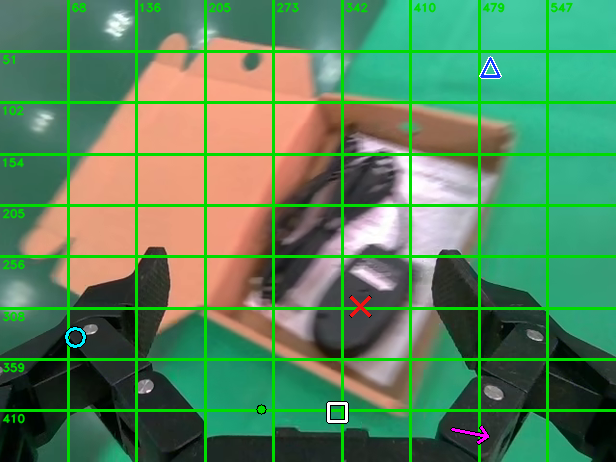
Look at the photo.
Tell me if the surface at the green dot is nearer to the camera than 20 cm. no
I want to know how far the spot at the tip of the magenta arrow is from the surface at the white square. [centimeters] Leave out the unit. 27.7
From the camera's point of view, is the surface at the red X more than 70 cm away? no
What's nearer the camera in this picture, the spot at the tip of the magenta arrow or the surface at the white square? spot at the tip of the magenta arrow
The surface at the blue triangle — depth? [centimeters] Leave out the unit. 41.5
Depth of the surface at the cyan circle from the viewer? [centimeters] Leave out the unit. 9.7
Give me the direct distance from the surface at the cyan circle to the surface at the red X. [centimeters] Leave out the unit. 27.3
